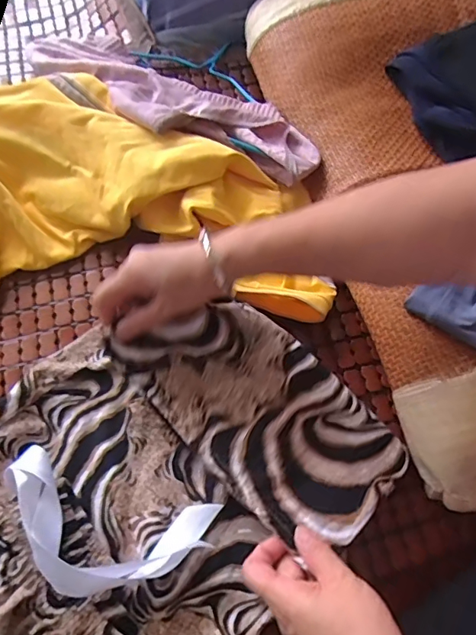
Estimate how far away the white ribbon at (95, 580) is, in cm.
37.9
